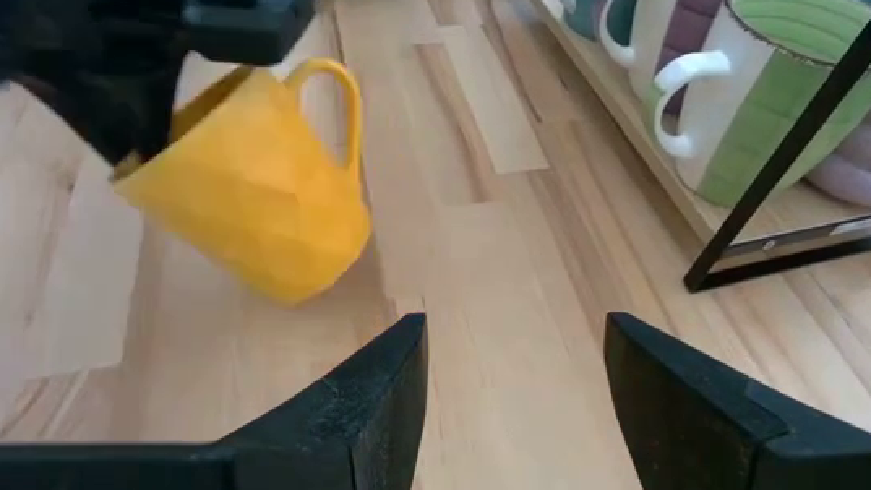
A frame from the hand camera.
<question>In this photo, with respect to the green mug at pixel column 789, row 25, does the yellow mug at pixel column 247, row 189 appear left or right?</question>
<answer>left</answer>
<question>gripper goes 8 centimetres forward, fingertips short of the yellow mug at pixel column 247, row 189? Answer yes or no.</question>
<answer>Yes</answer>
<question>If the yellow mug at pixel column 247, row 189 were slid to the green mug at pixel column 789, row 25, which way would it move in the image, down or up?</question>
<answer>up</answer>
<question>do the fingertips overshoot the green mug at pixel column 789, row 25 when the gripper goes 9 centimetres forward? Answer yes or no.</question>
<answer>No</answer>
